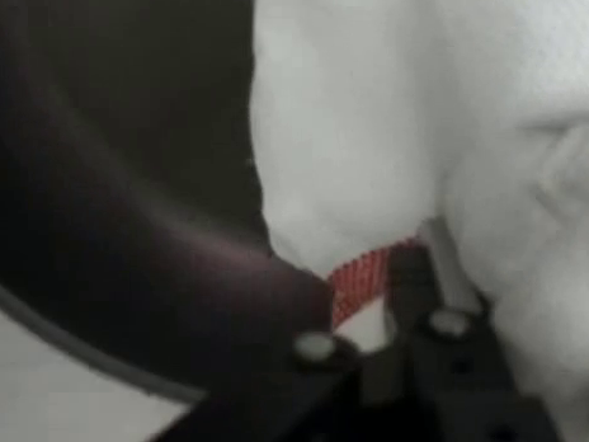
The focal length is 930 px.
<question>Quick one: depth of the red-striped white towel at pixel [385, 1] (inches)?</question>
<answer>5.9 inches</answer>
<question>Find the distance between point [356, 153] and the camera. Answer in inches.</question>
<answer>6.4 inches</answer>
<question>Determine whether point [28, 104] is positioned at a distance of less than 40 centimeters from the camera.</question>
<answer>yep</answer>
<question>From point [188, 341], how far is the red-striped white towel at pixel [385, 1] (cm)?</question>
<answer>19.0 centimeters</answer>
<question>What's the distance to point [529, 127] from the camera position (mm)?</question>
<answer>140 millimeters</answer>
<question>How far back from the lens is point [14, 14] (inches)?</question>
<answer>11.8 inches</answer>
